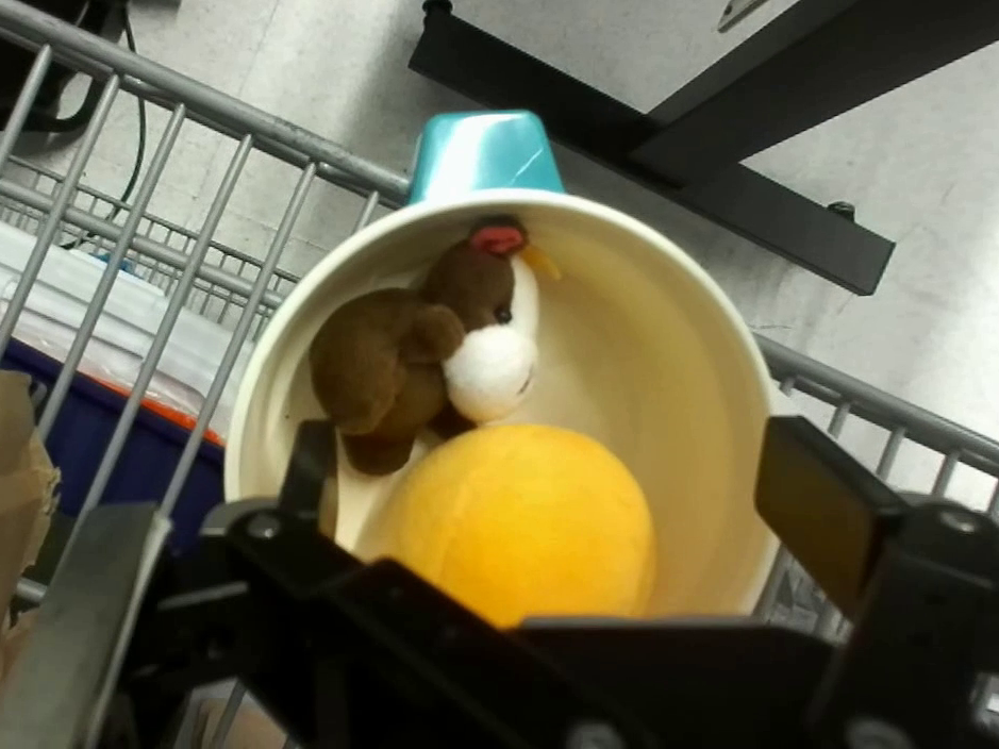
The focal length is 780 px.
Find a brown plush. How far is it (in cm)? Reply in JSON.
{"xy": [386, 340], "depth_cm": 18.4}
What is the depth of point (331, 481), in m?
0.14
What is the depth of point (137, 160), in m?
0.92
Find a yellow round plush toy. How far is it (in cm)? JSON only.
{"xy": [514, 521], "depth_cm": 17.0}
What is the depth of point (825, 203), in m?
1.00
